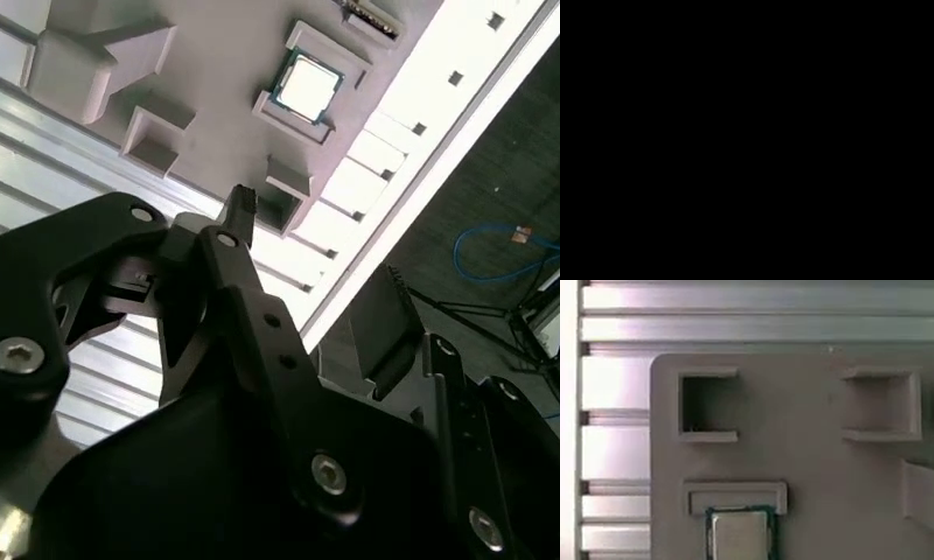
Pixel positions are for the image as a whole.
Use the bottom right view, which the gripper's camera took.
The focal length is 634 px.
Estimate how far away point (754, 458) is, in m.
0.357
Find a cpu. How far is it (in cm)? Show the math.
Pixel: (738, 538)
Edges: (706, 539), (776, 539)
Span in the image = 776 - 706 = 70 px
Actual span ≈ 3.8 cm
Depth = focal length * actual span / span in the image = 634 * 3.8 / 70 = 34.4 cm
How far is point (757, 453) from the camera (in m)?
0.357
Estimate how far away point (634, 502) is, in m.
0.362
